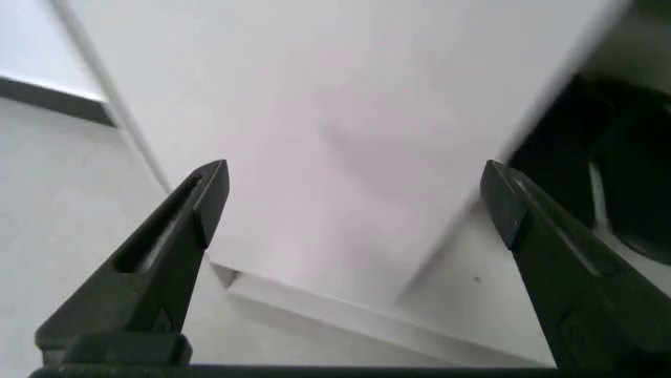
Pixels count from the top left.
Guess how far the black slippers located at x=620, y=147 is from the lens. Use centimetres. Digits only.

33.5

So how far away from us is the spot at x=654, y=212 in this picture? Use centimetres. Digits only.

29.5

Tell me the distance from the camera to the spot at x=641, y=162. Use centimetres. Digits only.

31.7

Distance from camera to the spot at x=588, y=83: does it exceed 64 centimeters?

no

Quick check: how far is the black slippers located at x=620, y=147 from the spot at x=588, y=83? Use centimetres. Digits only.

8.7

